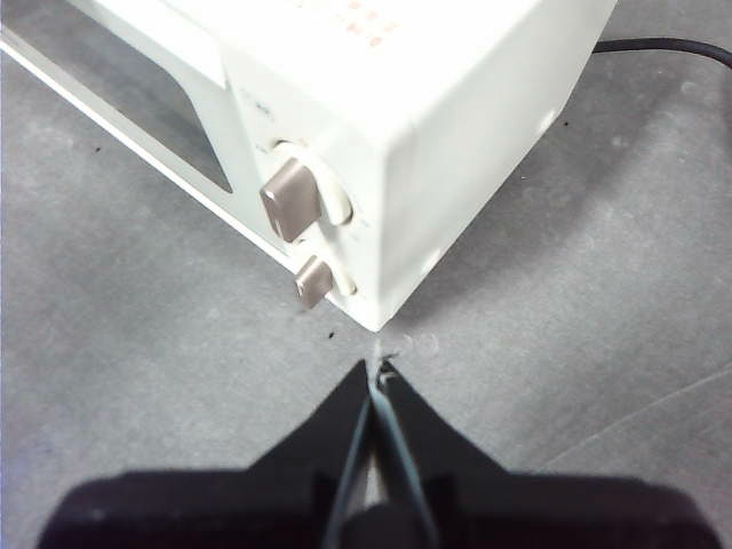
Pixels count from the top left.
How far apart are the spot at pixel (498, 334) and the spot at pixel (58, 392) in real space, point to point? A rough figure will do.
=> 26 centimetres
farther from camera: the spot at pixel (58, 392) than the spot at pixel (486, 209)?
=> no
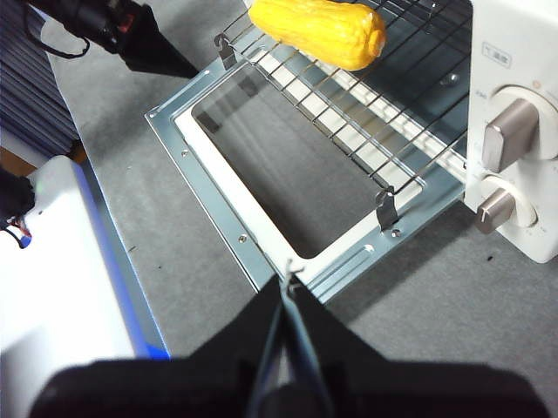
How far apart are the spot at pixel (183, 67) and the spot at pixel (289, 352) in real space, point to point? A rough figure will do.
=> 42 centimetres
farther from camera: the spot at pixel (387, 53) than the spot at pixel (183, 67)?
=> no
